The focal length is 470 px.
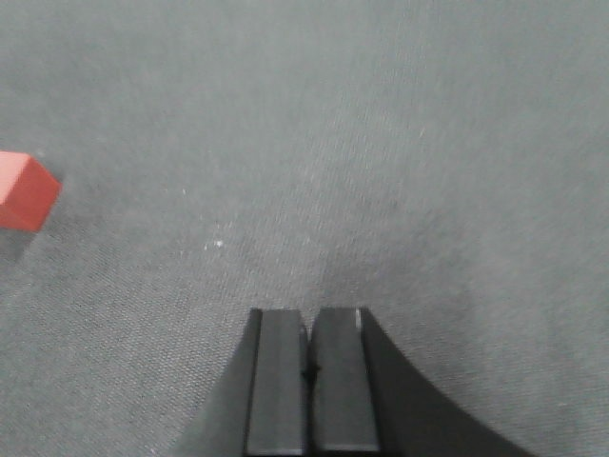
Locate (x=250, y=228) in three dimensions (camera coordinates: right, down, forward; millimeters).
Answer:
(-31, 9, 275)

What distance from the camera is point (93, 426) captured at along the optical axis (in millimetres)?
230

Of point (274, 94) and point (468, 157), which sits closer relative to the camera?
point (468, 157)

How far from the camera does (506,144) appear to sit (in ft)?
0.945

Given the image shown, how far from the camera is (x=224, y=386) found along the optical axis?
0.086m

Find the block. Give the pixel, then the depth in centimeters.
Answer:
(28, 193), 28.0 centimeters

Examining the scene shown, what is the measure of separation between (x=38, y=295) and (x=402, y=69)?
26.7 cm

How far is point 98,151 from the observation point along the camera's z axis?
1.037 ft

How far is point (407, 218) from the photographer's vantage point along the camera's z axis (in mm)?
271

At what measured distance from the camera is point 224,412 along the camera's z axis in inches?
3.08

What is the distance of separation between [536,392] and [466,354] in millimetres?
34

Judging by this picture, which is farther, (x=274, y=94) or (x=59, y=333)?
(x=274, y=94)

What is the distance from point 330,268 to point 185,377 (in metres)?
0.093

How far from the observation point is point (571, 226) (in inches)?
10.24

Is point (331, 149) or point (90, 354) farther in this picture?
point (331, 149)

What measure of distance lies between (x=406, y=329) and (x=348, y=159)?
0.109m

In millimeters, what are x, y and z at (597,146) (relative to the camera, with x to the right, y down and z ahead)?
(173, -40, 281)

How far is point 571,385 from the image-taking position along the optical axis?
0.221m
